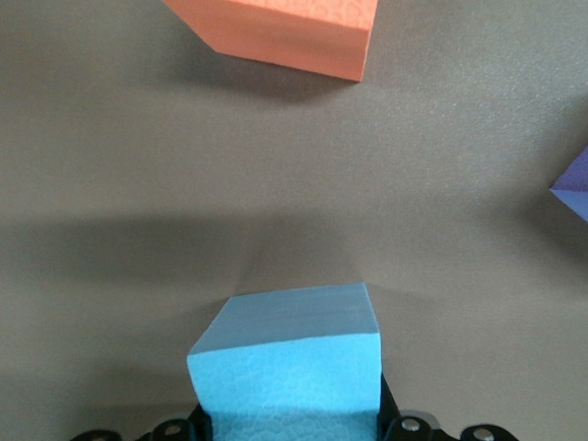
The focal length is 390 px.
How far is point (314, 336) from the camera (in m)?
0.118
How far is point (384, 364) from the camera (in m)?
0.181
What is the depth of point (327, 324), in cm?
12.7
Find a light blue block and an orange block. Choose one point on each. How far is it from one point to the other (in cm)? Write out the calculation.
Light blue block: at (285, 365), depth: about 11.8 cm
Orange block: at (319, 36), depth: about 11.2 cm
Offset across the image: about 9.6 cm
Depth offset = 11.8 - 11.2 = 0.6 cm
Total distance = sqrt(offset across the image^2 + depth offset^2) = sqrt(9.6^2 + 0.6^2) = 9.6 cm
